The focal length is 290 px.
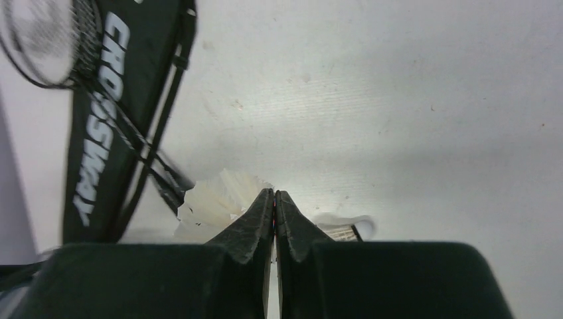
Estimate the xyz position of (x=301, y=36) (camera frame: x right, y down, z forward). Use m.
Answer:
(0.029, -0.159, 0.373)

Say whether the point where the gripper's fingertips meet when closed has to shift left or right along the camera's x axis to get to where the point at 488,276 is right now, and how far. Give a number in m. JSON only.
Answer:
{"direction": "right", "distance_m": 0.027}

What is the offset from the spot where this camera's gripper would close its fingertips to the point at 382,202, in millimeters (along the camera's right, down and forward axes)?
(137, 38, 226)

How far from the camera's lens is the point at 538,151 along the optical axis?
1.032 feet

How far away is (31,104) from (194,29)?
0.39 metres

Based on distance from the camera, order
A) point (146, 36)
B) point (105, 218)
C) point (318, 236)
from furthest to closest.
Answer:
point (105, 218)
point (146, 36)
point (318, 236)

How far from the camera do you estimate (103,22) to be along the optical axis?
45.9cm

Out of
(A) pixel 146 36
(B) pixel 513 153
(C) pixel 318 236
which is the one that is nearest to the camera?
(C) pixel 318 236

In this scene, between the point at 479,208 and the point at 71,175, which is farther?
the point at 71,175

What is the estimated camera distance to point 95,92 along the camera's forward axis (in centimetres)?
48.5

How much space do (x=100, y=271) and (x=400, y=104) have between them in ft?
1.21

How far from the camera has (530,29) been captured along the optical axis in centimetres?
30.1

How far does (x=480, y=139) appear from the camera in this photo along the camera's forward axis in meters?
0.33

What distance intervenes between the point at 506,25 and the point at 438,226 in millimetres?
239

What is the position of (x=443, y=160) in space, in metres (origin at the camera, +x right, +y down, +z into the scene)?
(0.198, 0.002, 0.345)

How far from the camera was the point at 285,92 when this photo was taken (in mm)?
392

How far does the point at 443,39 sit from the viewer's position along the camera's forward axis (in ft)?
1.07

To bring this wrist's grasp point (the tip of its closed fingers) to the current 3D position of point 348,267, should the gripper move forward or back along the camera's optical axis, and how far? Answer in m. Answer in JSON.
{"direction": "back", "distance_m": 0.118}

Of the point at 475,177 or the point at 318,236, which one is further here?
the point at 475,177

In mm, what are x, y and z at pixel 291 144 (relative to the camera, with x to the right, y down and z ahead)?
(17, -20, 401)

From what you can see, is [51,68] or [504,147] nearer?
[504,147]

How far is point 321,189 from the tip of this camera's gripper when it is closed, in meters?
0.26

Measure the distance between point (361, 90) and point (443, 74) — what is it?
0.09 m

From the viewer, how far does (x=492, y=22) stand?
31.0 centimetres

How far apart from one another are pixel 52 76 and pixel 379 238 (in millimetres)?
615

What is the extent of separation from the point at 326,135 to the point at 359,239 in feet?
0.48

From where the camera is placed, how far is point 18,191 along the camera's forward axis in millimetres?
607
